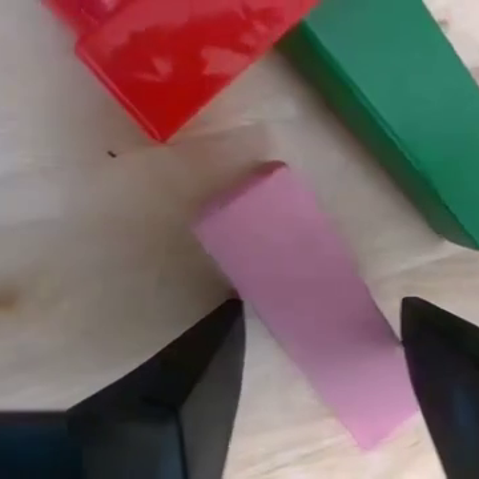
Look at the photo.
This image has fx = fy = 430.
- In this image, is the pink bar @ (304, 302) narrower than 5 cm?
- yes
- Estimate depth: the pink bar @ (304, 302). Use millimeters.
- Roughly 95 mm from the viewpoint.
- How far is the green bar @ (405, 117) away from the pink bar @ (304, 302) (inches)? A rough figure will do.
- Estimated: 2 in.
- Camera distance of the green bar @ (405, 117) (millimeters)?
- Depth: 88 mm.
